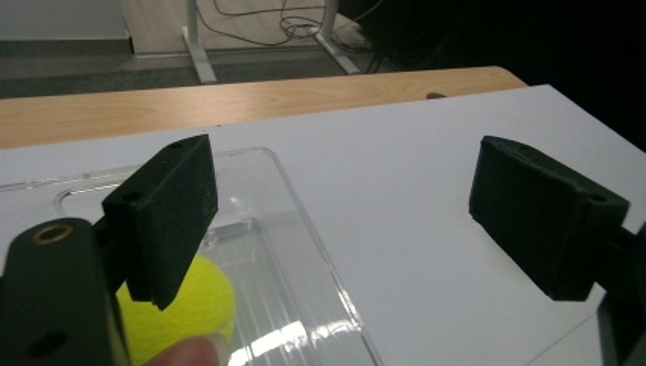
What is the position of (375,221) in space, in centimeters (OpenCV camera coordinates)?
(4.6, 3.4, 29.2)

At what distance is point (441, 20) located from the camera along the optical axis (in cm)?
158.6

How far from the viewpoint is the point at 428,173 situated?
0.355m

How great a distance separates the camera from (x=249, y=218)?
26.4 cm

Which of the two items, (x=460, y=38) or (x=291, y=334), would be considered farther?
(x=460, y=38)

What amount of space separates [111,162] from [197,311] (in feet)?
0.606

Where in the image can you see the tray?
(305, 229)

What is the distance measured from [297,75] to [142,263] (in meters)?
1.787

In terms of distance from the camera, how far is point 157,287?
0.074 m

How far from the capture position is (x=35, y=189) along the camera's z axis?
6.58 inches

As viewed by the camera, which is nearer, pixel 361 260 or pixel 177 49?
pixel 361 260

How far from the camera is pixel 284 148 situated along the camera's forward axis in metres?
0.332

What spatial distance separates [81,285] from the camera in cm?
5.2

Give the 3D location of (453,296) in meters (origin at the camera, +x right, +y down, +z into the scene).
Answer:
(0.102, 0.089, 0.257)

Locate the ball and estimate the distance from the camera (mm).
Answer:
(183, 313), 155 mm

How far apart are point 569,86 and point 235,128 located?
1.350 metres

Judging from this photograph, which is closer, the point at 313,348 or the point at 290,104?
the point at 313,348

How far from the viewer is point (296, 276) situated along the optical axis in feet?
0.782

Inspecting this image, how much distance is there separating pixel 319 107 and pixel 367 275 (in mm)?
252
